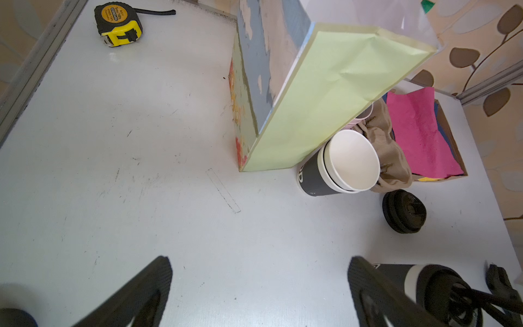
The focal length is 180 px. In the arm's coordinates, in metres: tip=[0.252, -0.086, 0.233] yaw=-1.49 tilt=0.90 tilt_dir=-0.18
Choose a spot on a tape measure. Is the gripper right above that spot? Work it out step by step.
Tape measure: pixel (118, 24)
Going straight down, the gripper lands at: (217, 251)
Error right in the image ≈ -0.209 m
Error up in the image ≈ 0.354 m
Image right, in the arm's axes = (cos(yaw), sin(yaw)) = (cos(-1.49), sin(-1.49)) = (0.081, -0.997)
Image up, in the arm's axes = (-sin(yaw), cos(yaw)) = (0.997, 0.081)
Move = error right × image right + error up × image up = -0.209 × (0.081, -0.997) + 0.354 × (0.997, 0.081) = (0.336, 0.237) m
Target = tip + move = (0.252, -0.086) + (0.336, 0.237) = (0.588, 0.151) m
Distance to move = √(0.336² + 0.237²) = 0.411 m
Lined up (within 0.02 m)? 0.411 ≥ 0.02, so no
